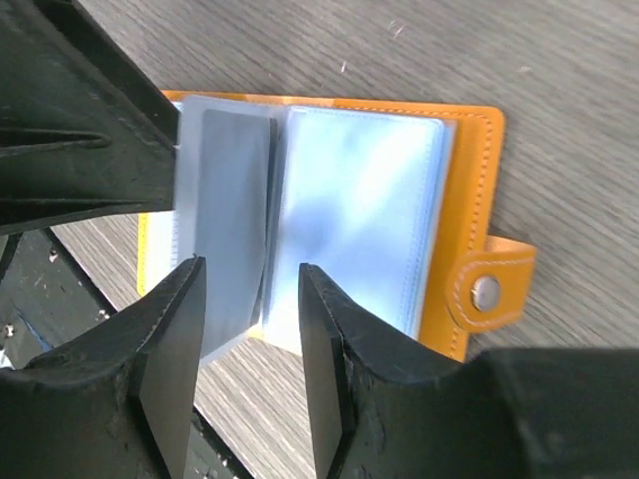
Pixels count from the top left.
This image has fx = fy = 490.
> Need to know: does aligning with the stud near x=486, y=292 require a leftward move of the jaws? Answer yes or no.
No.
